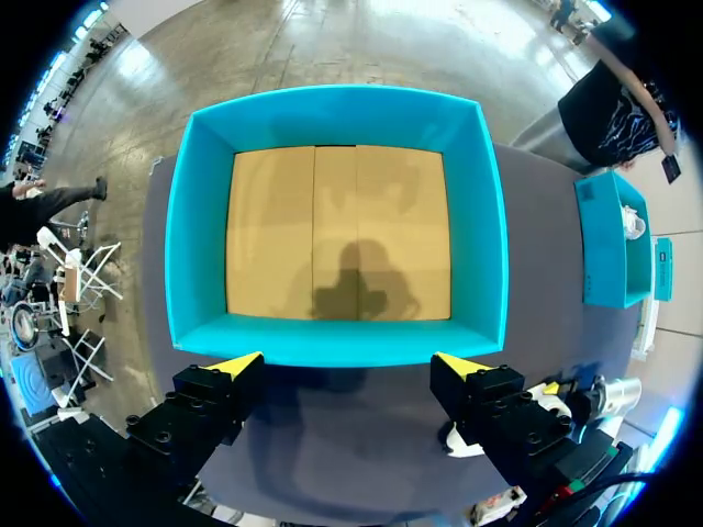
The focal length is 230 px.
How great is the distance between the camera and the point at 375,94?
213 millimetres

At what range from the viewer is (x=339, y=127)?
0.286 meters

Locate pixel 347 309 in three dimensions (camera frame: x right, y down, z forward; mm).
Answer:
(-3, 59, 338)

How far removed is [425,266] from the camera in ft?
1.114

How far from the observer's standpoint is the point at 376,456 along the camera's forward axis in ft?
1.128

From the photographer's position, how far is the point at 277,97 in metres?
0.208

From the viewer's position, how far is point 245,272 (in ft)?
1.106

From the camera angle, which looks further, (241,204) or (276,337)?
(241,204)

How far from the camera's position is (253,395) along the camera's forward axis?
0.091 meters

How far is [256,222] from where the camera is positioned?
13.25 inches

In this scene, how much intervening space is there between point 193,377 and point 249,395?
0.030 metres

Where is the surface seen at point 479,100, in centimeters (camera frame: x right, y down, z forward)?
(90.1, -117.0, 110.4)

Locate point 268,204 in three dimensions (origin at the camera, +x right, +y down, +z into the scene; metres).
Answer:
(-0.126, -0.100, 0.336)

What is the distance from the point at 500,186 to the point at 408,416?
385mm

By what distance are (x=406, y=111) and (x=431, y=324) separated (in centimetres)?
29.3

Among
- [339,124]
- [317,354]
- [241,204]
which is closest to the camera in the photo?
[317,354]

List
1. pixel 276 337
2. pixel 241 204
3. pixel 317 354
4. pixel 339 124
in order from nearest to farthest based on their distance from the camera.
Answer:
pixel 317 354 → pixel 276 337 → pixel 339 124 → pixel 241 204

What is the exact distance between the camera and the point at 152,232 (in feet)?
1.116

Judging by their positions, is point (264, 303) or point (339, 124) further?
point (264, 303)

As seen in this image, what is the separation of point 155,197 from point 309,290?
0.389 metres

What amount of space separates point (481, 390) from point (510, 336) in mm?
393

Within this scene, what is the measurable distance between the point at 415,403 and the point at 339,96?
0.471m

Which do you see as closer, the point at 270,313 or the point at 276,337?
the point at 276,337
